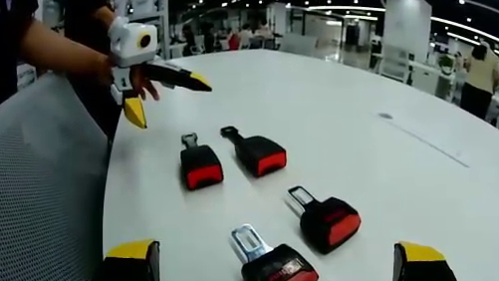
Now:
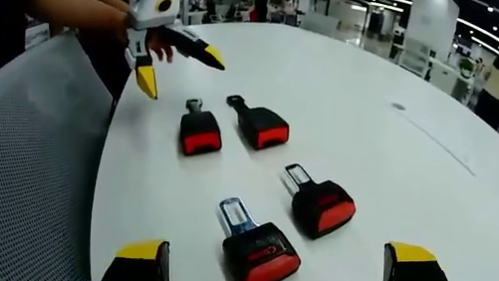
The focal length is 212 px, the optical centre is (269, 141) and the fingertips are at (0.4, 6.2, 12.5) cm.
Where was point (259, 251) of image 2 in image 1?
[277, 272]
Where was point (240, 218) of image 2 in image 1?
[253, 244]
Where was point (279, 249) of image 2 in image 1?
[296, 267]
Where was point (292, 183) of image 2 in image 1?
[297, 205]
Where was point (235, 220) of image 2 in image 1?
[249, 247]
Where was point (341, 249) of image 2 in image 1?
[352, 259]
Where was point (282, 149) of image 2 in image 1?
[281, 174]
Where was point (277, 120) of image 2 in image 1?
[273, 146]
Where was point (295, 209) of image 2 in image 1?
[304, 229]
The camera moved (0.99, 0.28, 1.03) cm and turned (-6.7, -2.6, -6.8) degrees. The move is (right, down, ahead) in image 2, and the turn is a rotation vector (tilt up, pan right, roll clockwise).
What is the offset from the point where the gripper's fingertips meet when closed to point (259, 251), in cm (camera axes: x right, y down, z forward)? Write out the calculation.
Same point in image 1: (277, 272)
Lens distortion: large, but it has little effect on this depth
Without the rotation = (277, 272) rotated by (6.7, 2.6, 6.8) degrees = (273, 241)
Disparity in x = 273 − 259 = 14 px
Pixels from centre = 273 − 269 = 4 px
Depth = (focal length × move right − pixels from centre × move ahead) / disparity = (212 × 0.99 − 4 × 1.03) / 14 = (209.88 − 4.12) / 14 = 205.76 / 14 = 14.7 cm
Right of the camera ≈ -0.8 cm
Down from the camera ≈ 8.4 cm
From the fingertips = (right, down, depth) − fingertips = (-0.8, 8.4, 14.7) − (0.4, 6.2, 12.5) = (-1.2, 2.2, 2.2) cm
Would the fingertips close on that exact spot? no
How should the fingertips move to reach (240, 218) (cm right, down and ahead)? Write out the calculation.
Same point in image 1: (253, 244)
Lens distortion: small
Without the rotation = (253, 244) rotated by (6.7, 2.6, 6.8) degrees = (253, 213)
Disparity in x = 253 − 240 = 13 px
Pixels from centre = 253 − 269 = -16 px
Depth = (focal length × move right − pixels from centre × move ahead) / disparity = (212 × 0.99 − (-16) × 1.03) / 13 = (209.88 − (-16.48)) / 13 = 226.36 / 13 = 17.4 cm
Right of the camera ≈ -2.5 cm
Down from the camera ≈ 6.7 cm
From the fingertips = (right, down, depth) − fingertips = (-2.5, 6.7, 17.4) − (0.4, 6.2, 12.5) = (-2.9, 0.5, 4.9) cm
Would the fingertips close on that exact spot? no
